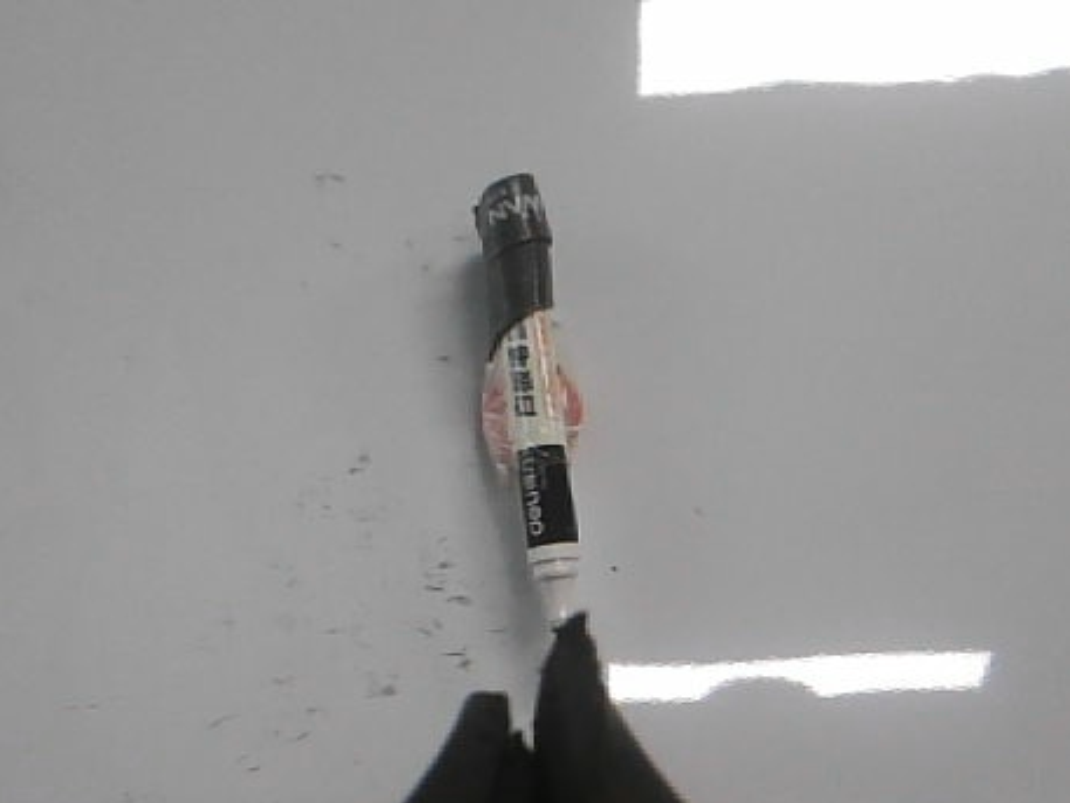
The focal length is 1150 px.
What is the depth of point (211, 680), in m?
0.33
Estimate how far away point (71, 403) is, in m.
0.34
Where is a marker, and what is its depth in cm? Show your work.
Position in the image: (527, 392)
Edge pixels: (521, 174), (536, 583)
Size in pixels = √((536 − 521)² + (583 − 174)²) = 409 px
Actual size ≈ 11.7 cm
Distance from the camera = focal length × actual size / size in pixels = 1150 × 11.7 / 409 = 32.9 cm
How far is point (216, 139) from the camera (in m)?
0.36
